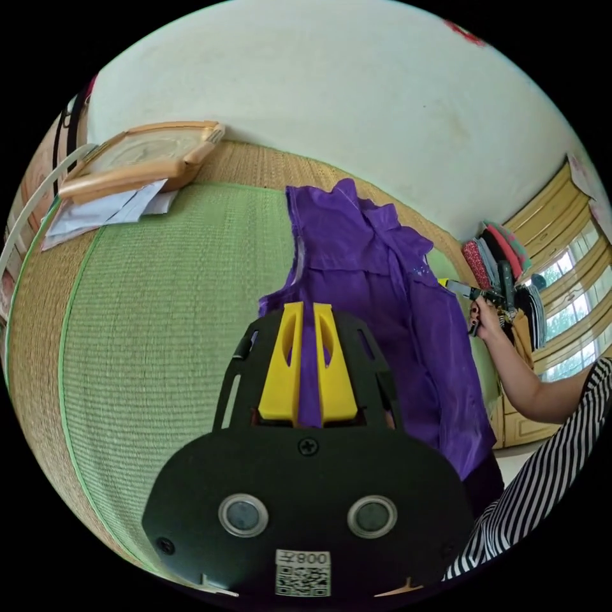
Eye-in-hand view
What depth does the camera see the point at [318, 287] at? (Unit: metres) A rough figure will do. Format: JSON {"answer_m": 0.31}
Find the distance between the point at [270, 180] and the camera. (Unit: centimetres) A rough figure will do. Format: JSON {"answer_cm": 40}
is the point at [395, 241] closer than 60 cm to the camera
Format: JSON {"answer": true}
